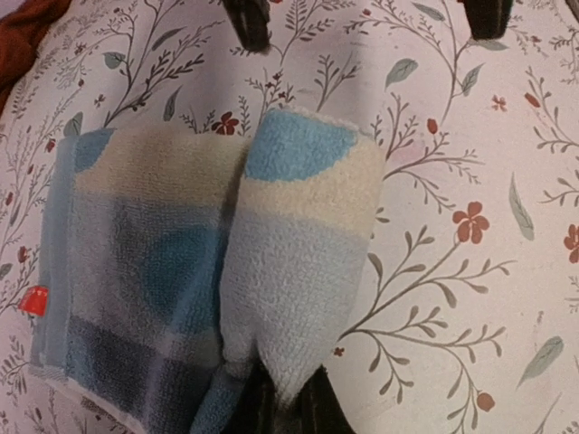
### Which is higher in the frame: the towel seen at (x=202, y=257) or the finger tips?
the towel seen at (x=202, y=257)

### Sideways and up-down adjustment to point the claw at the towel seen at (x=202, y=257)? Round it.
left 3 centimetres / up 3 centimetres

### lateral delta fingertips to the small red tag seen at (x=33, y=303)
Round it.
left 14 centimetres

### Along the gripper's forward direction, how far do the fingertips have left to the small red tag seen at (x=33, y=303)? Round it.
about 3 centimetres

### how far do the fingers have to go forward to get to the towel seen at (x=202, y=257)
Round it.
about 3 centimetres

